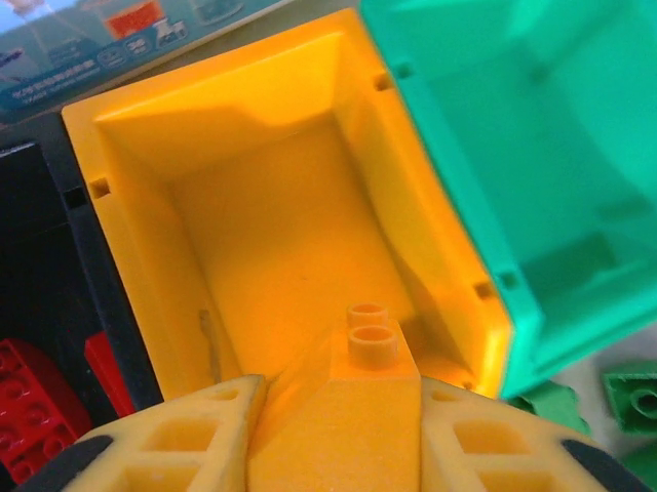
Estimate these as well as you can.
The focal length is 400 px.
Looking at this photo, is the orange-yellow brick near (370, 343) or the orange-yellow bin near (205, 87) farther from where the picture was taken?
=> the orange-yellow bin
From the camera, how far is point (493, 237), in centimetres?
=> 14.9 cm
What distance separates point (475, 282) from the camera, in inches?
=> 5.8 in
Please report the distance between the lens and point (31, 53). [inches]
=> 6.8 in
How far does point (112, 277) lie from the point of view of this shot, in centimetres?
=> 14.1 cm
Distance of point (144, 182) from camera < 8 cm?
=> no
